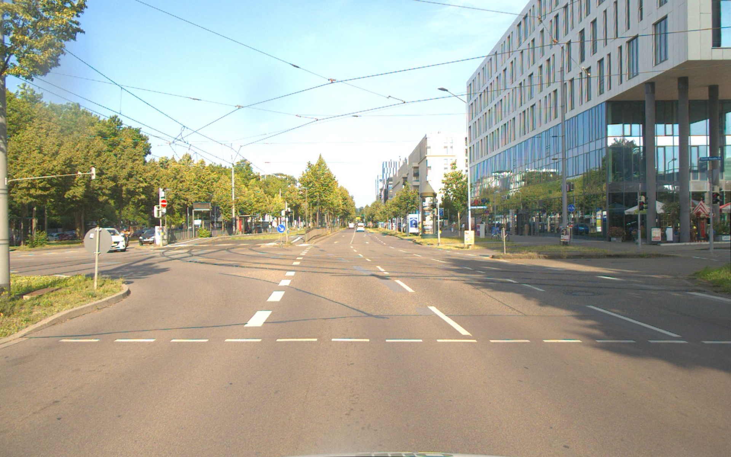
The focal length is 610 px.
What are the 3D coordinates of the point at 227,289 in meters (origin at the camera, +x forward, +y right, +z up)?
(14.12, -3.31, -1.42)

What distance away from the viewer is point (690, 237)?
4326 centimetres

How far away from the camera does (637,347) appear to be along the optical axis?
24.9 ft

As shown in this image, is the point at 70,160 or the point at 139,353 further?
the point at 70,160

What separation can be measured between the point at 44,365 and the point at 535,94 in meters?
66.8

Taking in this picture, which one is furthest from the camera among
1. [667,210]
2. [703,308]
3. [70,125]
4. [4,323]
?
[70,125]

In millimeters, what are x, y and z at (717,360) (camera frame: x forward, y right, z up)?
(6956, 3920, -1457)

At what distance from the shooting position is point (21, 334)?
8.26 metres

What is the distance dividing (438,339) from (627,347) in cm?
234

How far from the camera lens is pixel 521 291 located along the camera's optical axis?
13.5m

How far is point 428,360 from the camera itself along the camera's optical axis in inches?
268

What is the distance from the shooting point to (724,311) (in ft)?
34.8

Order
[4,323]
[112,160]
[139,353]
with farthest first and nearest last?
[112,160], [4,323], [139,353]

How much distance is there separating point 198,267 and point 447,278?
32.6ft

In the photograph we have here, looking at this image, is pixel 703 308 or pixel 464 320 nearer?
pixel 464 320

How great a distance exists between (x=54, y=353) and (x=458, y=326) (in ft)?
17.5

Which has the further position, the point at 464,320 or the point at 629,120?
the point at 629,120

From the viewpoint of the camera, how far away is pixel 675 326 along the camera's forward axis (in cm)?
920

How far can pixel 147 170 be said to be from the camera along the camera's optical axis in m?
76.1

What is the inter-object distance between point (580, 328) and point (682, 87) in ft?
125

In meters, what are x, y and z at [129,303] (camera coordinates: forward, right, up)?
(11.67, -4.59, -1.42)

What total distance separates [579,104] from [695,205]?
15323 millimetres

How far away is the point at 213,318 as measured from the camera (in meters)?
9.62
